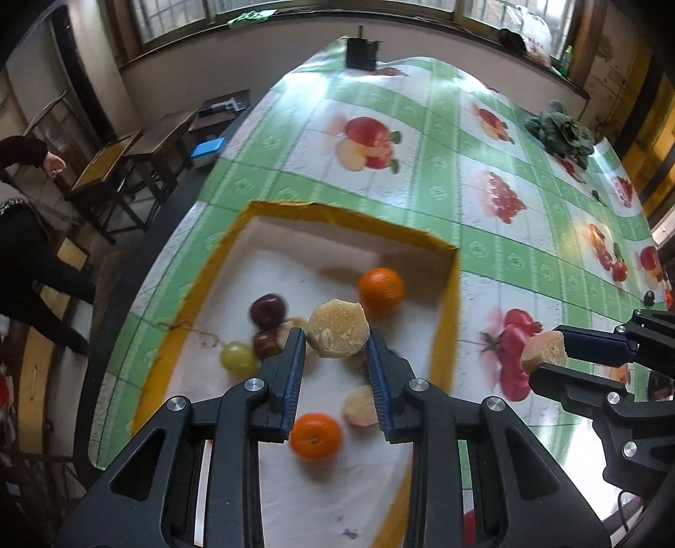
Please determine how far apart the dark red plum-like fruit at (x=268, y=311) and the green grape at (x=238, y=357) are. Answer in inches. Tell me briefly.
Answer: ~1.6 inches
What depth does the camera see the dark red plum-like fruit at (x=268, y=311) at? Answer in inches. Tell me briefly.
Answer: 7.1 inches from the camera.
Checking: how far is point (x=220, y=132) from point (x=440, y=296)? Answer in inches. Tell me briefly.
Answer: Estimated: 43.7 inches.
